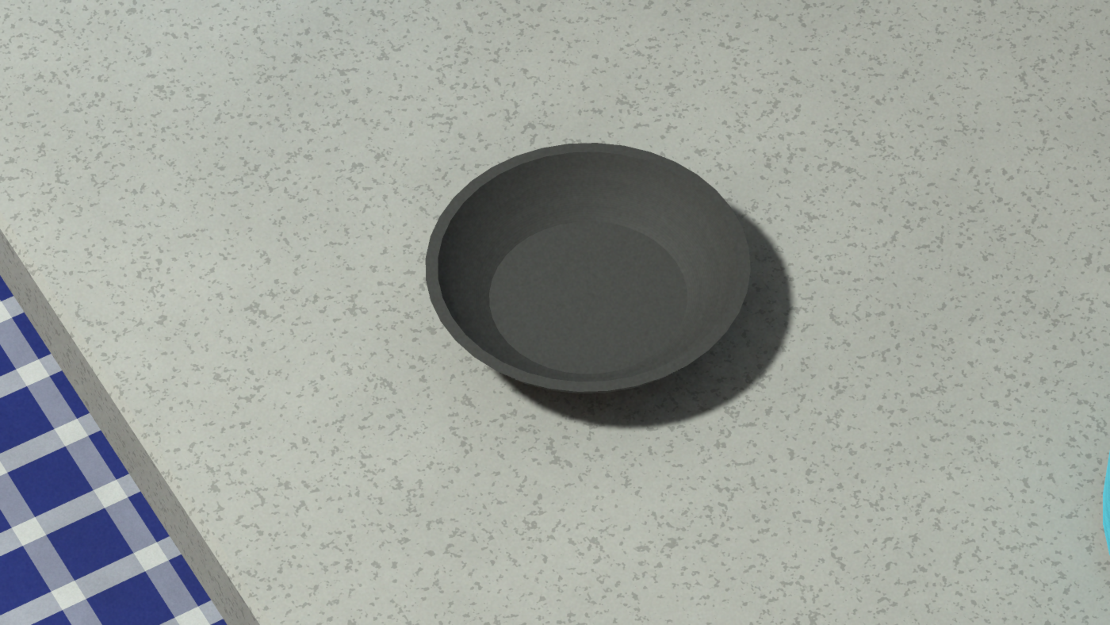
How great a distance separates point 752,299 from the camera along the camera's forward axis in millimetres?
948

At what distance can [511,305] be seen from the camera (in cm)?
94.3

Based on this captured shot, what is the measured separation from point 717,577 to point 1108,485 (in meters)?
0.092

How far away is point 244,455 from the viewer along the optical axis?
3.017ft

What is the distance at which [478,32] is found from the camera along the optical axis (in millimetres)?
1007

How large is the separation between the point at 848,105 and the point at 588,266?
0.088 metres

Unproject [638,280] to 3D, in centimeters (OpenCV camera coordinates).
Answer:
(2.1, -0.8, 94.7)

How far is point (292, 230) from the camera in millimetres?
964

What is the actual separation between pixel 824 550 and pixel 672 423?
51 mm

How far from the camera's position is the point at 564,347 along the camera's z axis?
0.934 metres

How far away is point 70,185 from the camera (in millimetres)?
975

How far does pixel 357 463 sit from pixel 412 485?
0.049ft

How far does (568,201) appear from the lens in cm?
95.9

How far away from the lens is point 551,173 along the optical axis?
95.8 cm

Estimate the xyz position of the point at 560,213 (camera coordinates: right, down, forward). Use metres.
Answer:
(0.001, -0.025, 0.959)

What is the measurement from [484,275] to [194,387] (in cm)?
7.6

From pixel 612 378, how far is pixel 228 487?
0.095m

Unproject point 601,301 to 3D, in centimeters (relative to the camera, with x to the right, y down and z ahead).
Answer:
(1.1, -0.3, 94.3)
